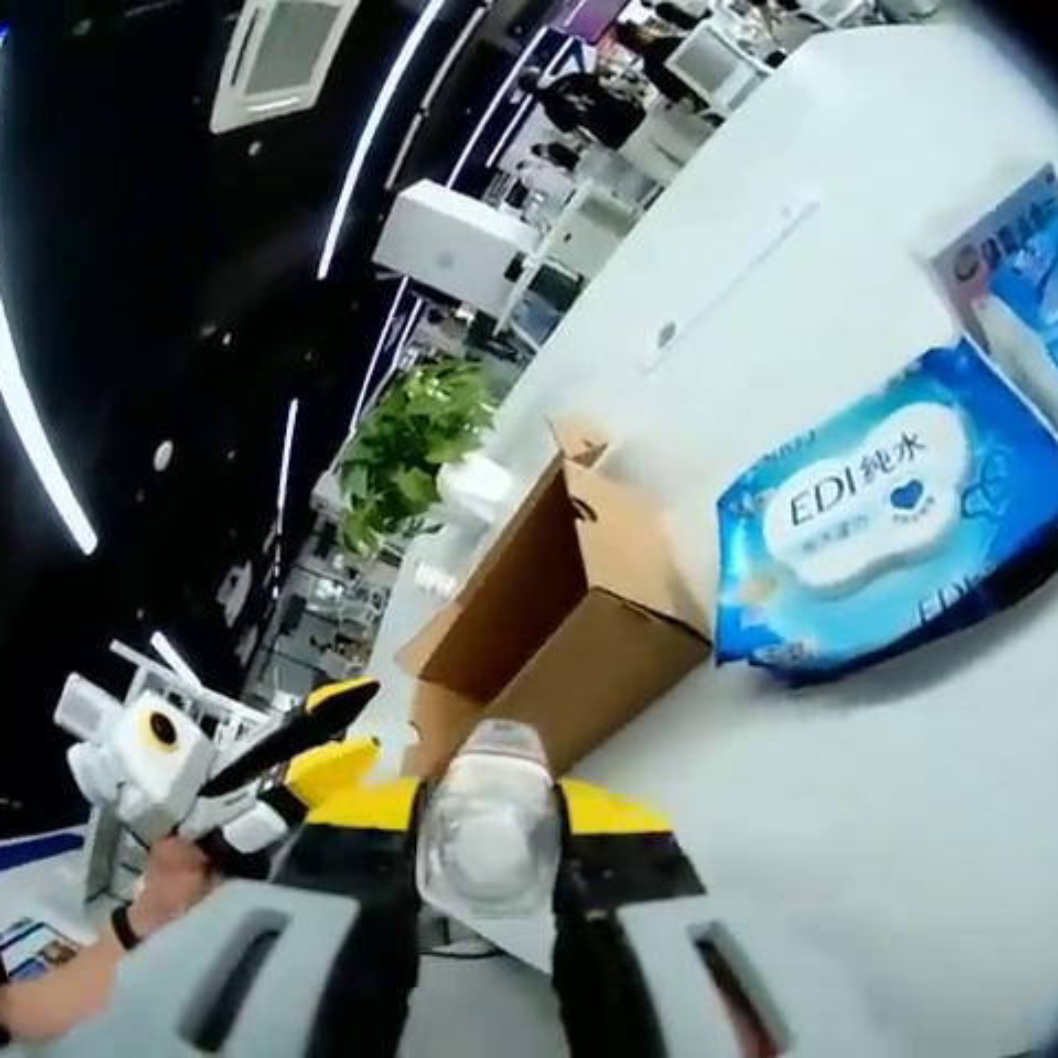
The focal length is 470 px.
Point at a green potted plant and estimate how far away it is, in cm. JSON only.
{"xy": [426, 424], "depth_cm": 72.8}
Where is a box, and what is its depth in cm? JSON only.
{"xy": [571, 627], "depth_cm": 23.2}
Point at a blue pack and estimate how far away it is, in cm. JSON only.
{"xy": [871, 534], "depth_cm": 13.1}
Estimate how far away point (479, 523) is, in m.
0.85
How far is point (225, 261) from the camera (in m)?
2.34
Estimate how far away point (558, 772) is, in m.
0.33
